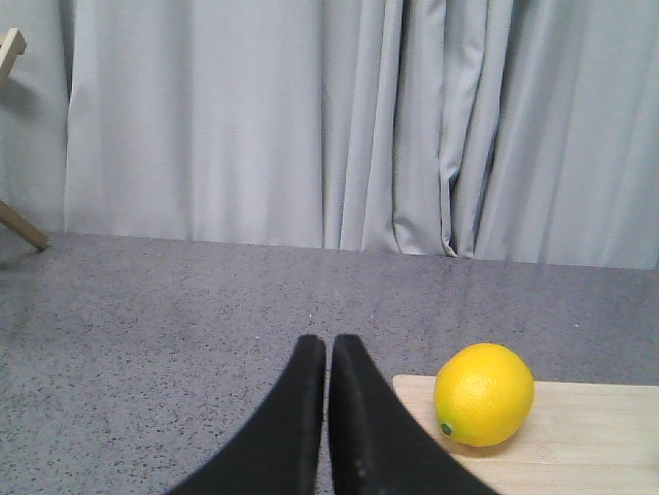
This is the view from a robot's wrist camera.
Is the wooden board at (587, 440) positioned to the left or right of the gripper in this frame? right
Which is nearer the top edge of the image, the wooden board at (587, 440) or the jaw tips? the jaw tips
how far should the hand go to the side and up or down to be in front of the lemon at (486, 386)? right: 11.5 cm, down: 16.3 cm
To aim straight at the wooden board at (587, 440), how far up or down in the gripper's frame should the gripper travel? down: 22.6 cm
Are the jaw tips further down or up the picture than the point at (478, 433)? up
